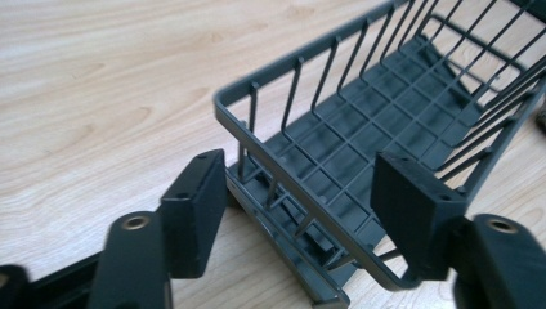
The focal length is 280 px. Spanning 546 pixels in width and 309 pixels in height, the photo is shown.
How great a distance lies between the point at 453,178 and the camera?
225mm

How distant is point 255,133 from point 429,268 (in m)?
0.169

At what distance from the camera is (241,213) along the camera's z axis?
0.189 meters

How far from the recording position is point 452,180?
22.4cm

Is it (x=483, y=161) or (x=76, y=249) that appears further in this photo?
(x=76, y=249)

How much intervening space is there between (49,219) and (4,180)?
43 mm

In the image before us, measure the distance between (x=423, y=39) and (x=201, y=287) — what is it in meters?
0.266

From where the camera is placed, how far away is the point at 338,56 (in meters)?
0.286

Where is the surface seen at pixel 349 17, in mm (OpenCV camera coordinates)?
(89, -161, 325)

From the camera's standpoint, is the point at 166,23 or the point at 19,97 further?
the point at 166,23

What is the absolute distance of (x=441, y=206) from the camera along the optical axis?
2.60 inches

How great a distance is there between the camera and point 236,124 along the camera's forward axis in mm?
99

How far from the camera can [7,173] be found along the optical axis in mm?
181

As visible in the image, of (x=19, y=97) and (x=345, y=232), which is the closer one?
(x=345, y=232)

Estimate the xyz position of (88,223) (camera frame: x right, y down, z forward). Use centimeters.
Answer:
(-11.5, 4.3, 17.2)

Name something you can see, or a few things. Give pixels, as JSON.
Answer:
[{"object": "wire basket", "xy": [359, 160]}]

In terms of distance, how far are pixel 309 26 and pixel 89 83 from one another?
221mm

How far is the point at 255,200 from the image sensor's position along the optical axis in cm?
15.1
